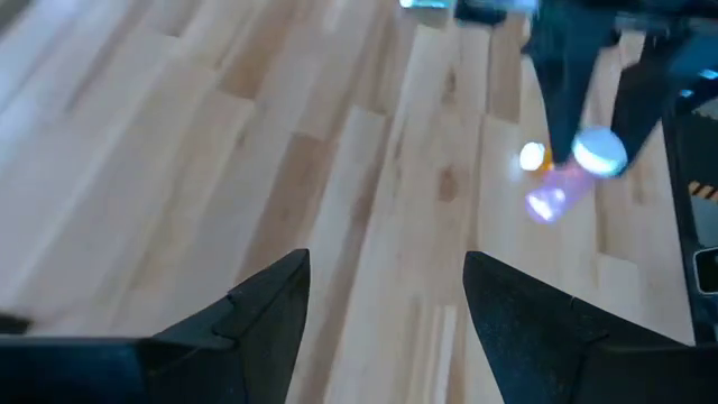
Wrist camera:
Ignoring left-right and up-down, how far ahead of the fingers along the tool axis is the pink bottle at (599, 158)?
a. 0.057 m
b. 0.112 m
b

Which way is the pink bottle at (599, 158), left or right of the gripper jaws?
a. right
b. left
a

